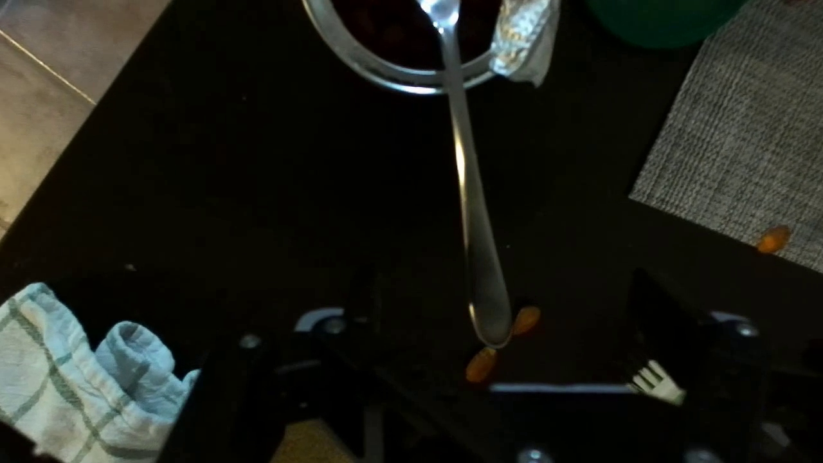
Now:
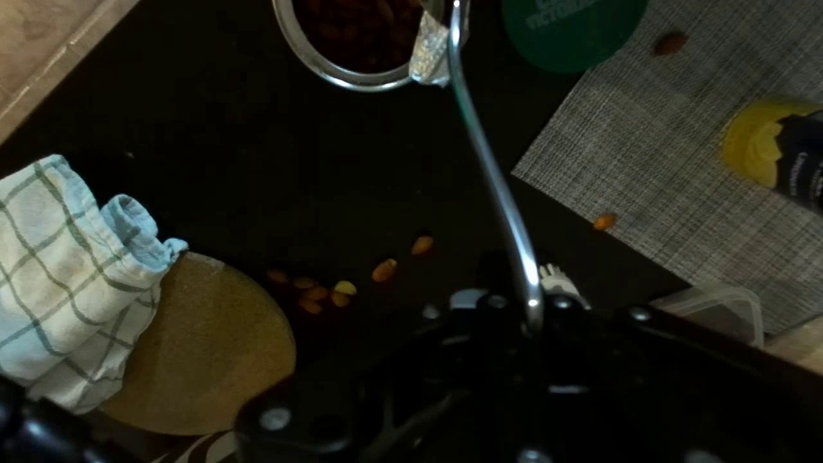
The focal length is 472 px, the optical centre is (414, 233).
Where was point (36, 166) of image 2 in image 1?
[11, 302]
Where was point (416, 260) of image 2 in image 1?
[522, 340]
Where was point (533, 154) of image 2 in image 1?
[654, 165]
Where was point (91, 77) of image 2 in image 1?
[74, 176]
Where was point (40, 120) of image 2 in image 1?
[17, 244]
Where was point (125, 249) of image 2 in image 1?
[125, 397]
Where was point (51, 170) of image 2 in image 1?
[27, 305]
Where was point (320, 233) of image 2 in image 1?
[387, 328]
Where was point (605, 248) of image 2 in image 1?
[779, 279]
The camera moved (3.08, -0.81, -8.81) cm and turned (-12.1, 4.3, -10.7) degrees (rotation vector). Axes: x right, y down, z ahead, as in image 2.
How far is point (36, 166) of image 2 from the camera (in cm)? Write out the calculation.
In image 1: (11, 302)
Lens distortion: small
Without the rotation = (11, 302) rotated by (12.1, -4.3, 10.7) degrees = (-55, 118)
Parallax in x = -55 - 36 = -91 px
Pixels from centre = -55 - 414 = -469 px
Depth = (focal length * move right - pixels from centre * move ahead) / parallax = (472 * 3.08 - (-469) * (-8.81)) / (-91) = (1453.76 - 4131.89) / (-91) = -2678.13 / (-91) = 29.4 cm
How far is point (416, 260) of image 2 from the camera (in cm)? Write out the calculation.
In image 1: (522, 340)
Lens distortion: small
Without the rotation = (522, 340) rotated by (12.1, -4.3, 10.7) degrees = (471, 252)
Parallax in x = 471 - 416 = 55 px
Pixels from centre = 471 - 414 = 57 px
Depth = (focal length * move right - pixels from centre * move ahead) / parallax = (472 * 3.08 - 57 * (-8.81)) / 55 = (1453.76 - (-502.17)) / 55 = 1955.93 / 55 = 35.6 cm
